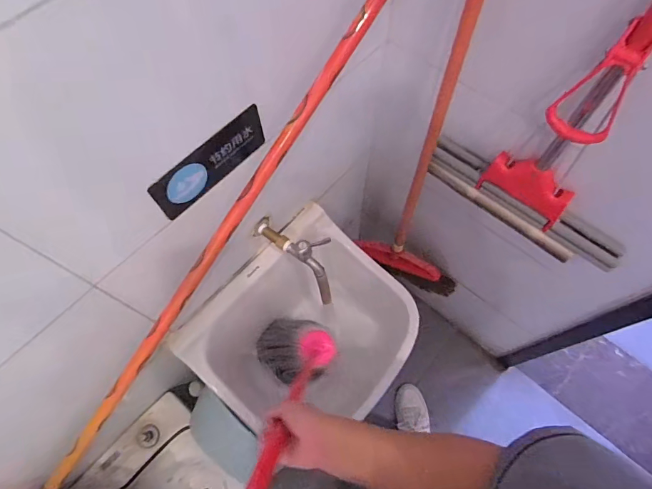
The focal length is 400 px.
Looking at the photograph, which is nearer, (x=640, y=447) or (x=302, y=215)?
(x=302, y=215)

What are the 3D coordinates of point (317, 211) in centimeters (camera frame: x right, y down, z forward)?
(-1.7, -7.0, 84.6)

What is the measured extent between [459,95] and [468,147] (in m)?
0.088

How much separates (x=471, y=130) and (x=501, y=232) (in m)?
0.310

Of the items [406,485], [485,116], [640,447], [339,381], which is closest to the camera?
[406,485]

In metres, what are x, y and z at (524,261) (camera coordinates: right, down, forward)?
(0.461, 0.041, 0.932)

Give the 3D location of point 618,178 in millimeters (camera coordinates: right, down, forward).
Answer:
(544, -123, 747)

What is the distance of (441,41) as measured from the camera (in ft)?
2.015

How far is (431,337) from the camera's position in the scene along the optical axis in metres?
1.274

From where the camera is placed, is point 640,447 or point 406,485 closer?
point 406,485

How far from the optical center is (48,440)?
64.7 centimetres

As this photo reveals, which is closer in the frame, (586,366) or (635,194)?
(635,194)

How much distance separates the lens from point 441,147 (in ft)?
2.337

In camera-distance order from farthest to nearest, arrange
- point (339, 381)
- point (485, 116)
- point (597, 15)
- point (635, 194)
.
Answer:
point (339, 381) → point (635, 194) → point (485, 116) → point (597, 15)

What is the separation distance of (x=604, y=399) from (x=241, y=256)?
1.150 meters

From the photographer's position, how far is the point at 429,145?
27.48 inches

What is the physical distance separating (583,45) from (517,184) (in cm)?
22.3

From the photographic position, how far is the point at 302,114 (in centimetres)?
52.9

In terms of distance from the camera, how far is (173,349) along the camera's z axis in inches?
28.73

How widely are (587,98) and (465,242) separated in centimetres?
51.0

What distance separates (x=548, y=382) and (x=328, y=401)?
71.9 centimetres

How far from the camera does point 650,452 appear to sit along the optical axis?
3.733 feet

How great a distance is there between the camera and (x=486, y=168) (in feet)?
2.235
